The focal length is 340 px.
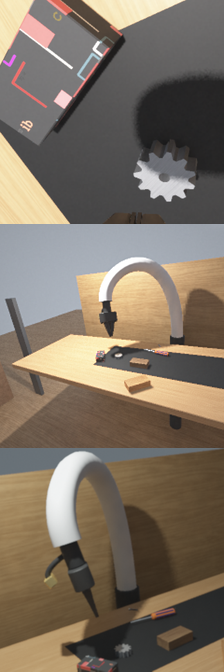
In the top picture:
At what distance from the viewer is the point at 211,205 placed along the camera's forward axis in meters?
0.25

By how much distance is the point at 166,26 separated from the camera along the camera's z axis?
0.654 feet

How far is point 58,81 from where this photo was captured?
205 millimetres

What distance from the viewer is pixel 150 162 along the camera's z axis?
22.8cm

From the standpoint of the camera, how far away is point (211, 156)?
0.23 meters
